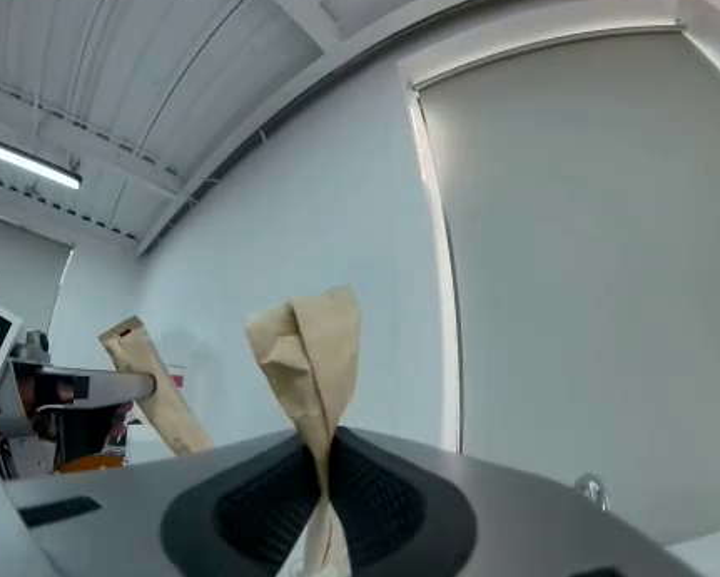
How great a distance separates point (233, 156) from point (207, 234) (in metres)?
0.690

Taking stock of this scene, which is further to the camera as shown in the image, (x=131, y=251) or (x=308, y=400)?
(x=131, y=251)

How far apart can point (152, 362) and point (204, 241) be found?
1.731 m

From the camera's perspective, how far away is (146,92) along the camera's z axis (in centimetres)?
114.9

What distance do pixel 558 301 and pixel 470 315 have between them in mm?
241

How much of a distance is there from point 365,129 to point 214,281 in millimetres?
1106

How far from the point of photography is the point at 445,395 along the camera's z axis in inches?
20.58

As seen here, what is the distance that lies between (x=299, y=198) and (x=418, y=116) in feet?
2.092

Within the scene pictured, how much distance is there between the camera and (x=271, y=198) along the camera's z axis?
47.24 inches

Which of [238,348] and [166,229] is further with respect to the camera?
[166,229]

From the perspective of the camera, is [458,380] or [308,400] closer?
[308,400]

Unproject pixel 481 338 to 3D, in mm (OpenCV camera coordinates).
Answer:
(336, 134, 663)

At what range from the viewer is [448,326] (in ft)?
2.059

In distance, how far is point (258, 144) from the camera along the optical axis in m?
1.618

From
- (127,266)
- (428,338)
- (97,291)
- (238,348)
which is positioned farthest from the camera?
(127,266)

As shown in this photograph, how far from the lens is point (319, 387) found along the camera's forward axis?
3.17 inches

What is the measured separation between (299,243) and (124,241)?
3.665 meters

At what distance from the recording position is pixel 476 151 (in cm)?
84.6

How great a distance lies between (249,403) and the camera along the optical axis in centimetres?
81.6

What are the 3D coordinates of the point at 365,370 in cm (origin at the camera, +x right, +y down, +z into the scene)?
(1.5, 20.5, 61.7)

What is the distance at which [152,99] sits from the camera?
121.3cm

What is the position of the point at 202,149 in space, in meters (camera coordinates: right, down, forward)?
(-1.280, -1.191, 1.721)

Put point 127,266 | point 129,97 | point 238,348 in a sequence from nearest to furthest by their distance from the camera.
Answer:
point 238,348 → point 129,97 → point 127,266
